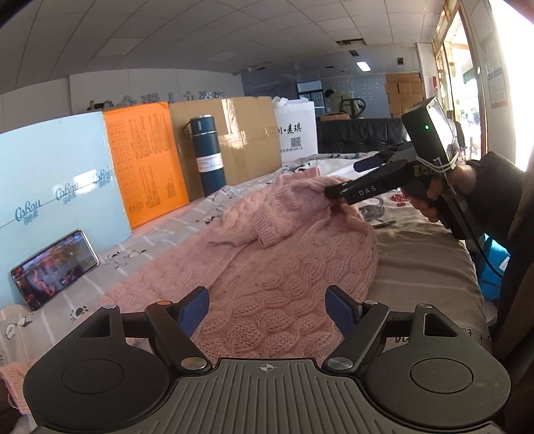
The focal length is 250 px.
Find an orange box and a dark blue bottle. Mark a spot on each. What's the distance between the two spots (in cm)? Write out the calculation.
Orange box: at (147, 168), depth ≈ 53.0 cm
Dark blue bottle: at (203, 125), depth ≈ 55.4 cm
Offset in the image plane ≈ 16.7 cm
Depth offset = 55.4 - 53.0 = 2.4 cm
Total distance = √(offset in the image plane² + depth offset²) = √(16.7² + 2.4²) = 16.9 cm
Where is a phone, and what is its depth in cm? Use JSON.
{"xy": [62, 262], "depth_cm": 29.5}
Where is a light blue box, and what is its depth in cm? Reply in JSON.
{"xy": [60, 187], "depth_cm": 30.5}
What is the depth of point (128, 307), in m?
0.21
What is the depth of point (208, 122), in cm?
55.9
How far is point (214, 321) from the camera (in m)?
0.17
